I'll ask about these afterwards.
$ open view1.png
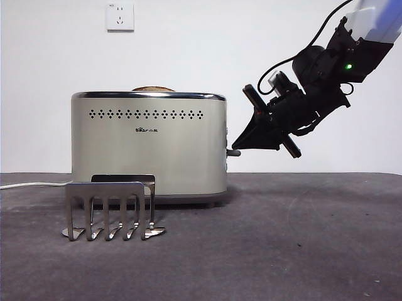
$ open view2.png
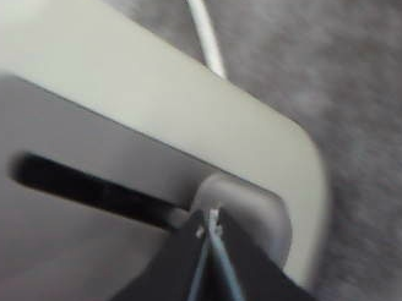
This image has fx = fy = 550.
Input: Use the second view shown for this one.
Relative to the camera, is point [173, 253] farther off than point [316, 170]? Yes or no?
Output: no
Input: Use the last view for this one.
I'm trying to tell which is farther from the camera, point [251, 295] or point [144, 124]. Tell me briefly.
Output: It's point [144, 124].
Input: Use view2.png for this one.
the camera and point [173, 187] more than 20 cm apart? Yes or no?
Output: no
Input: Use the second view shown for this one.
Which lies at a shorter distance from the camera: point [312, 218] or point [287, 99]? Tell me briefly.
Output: Closer: point [312, 218]
